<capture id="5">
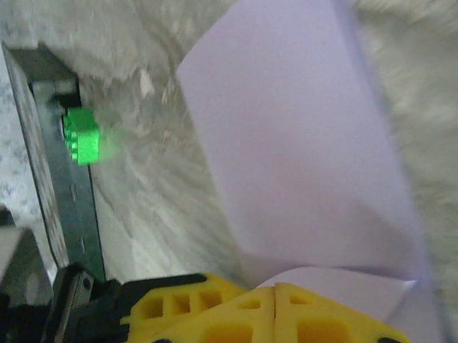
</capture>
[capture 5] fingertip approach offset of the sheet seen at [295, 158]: 45 mm
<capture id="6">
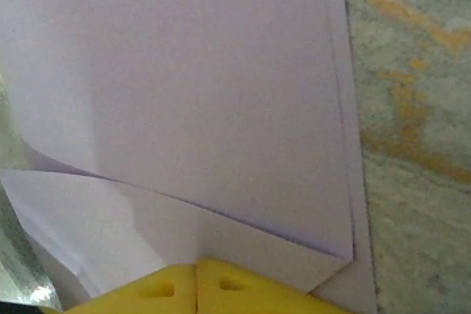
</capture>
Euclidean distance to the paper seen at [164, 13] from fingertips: 50 mm
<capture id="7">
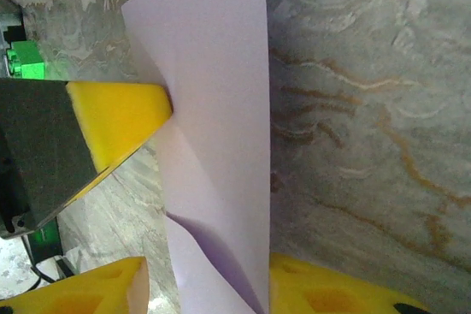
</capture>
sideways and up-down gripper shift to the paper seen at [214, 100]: 4 mm right, 36 mm up
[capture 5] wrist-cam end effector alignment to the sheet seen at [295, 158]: 8 mm right, 25 mm up
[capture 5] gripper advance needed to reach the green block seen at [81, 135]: 235 mm
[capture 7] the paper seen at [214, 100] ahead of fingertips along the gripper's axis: 41 mm
